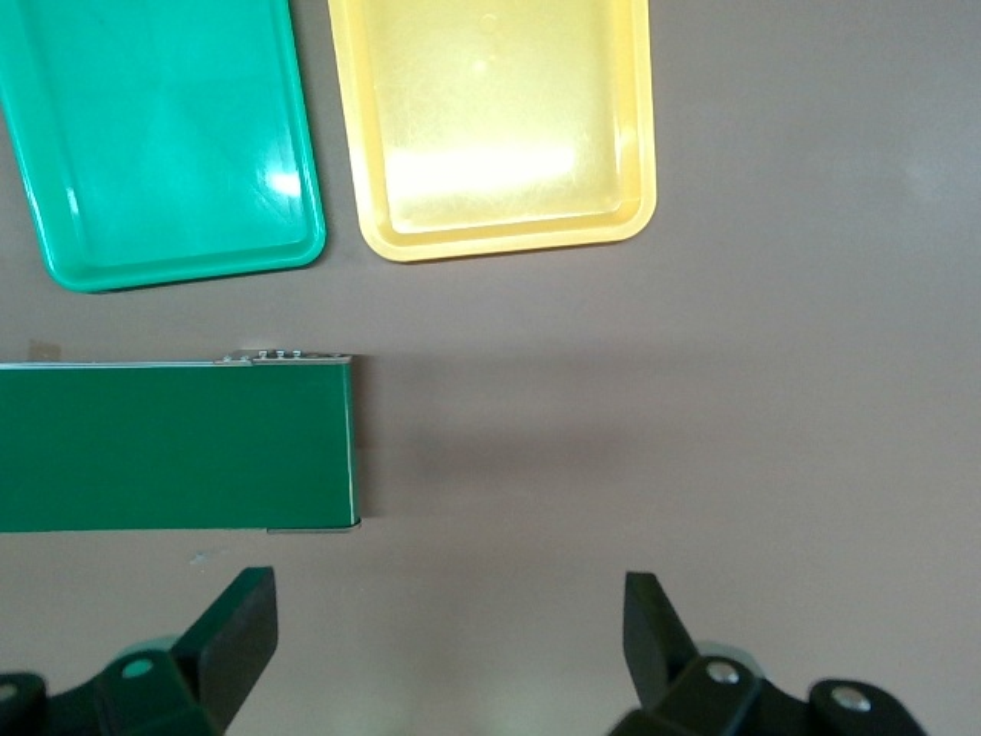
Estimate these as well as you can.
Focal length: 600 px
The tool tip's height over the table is 416mm.
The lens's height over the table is 565mm.
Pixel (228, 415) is 67mm above the table.
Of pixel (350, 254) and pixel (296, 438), pixel (296, 438) is higher.
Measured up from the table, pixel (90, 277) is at 18mm.
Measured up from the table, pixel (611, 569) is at 0mm.
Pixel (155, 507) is 72mm above the table.
